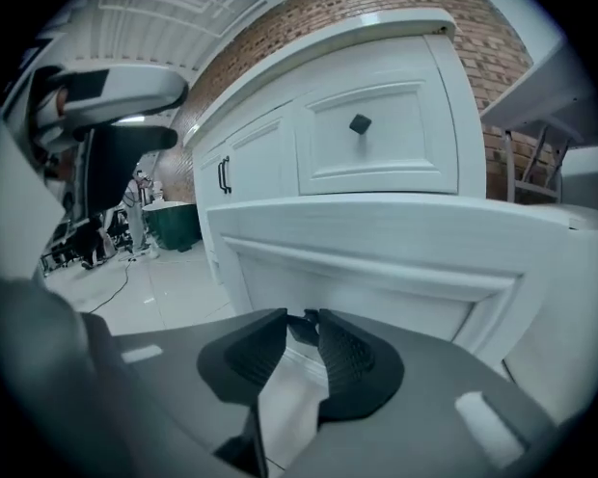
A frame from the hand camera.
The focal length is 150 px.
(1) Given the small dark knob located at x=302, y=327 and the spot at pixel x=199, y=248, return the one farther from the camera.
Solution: The spot at pixel x=199, y=248.
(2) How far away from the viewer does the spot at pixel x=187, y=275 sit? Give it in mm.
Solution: Approximately 1001 mm.
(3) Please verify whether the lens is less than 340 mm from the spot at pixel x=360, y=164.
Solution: Yep.
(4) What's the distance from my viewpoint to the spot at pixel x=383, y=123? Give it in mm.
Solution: Approximately 179 mm.
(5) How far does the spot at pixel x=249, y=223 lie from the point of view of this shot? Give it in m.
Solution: Approximately 0.114 m.
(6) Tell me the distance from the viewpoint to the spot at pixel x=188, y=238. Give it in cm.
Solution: Approximately 178.2 cm.
